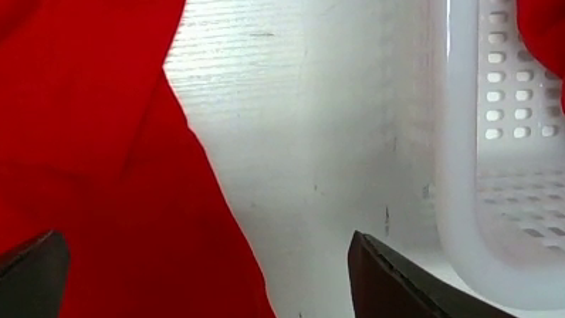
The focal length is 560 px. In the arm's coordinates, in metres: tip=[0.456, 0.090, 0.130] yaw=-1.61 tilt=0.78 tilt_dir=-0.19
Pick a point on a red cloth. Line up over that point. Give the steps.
Red cloth: pixel (26, 118)
Going straight down, the gripper lands at: (183, 191)
Offset right in the image ≈ -0.068 m
Offset up in the image ≈ 0.034 m
Image right, in the arm's axes = (cos(yaw), sin(yaw)) = (cos(-1.61), sin(-1.61)) = (-0.039, -0.999)
Image up, in the arm's axes = (-sin(yaw), cos(yaw)) = (0.999, -0.039)
Move = offset right × image right + offset up × image up = -0.068 × (-0.039, -0.999) + 0.034 × (0.999, -0.039) = (0.037, 0.067) m
New position = tip + move = (0.456, 0.090) + (0.037, 0.067) = (0.493, 0.157) m
Distance to move = √(0.037² + 0.067²) = 0.077 m
Lined up to begin with (within 0.02 m)? 0.077 ≥ 0.02, so no
